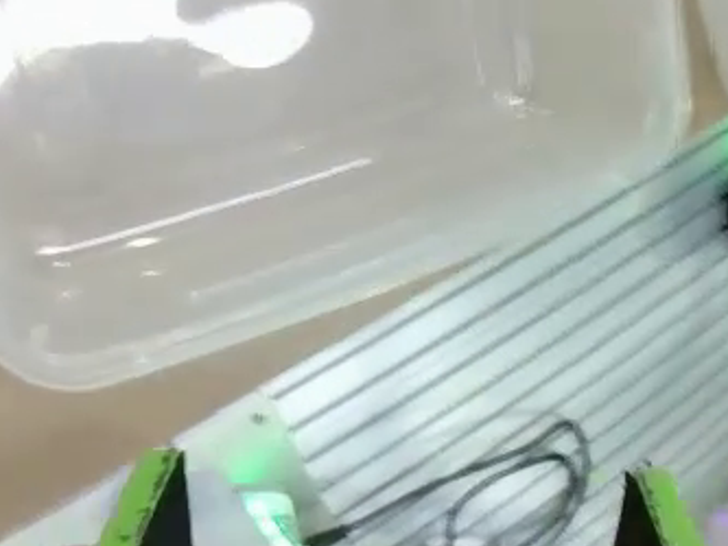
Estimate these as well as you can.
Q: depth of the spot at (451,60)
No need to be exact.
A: 17 inches
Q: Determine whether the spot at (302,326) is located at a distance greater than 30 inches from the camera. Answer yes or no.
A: no
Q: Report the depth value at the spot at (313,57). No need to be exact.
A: 15 inches
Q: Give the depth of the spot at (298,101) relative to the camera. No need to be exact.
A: 15 inches
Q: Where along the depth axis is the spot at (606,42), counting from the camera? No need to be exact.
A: 15 inches
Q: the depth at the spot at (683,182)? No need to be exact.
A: 28 inches
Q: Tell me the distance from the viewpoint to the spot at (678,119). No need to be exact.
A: 14 inches
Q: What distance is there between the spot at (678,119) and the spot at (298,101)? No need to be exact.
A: 7 inches
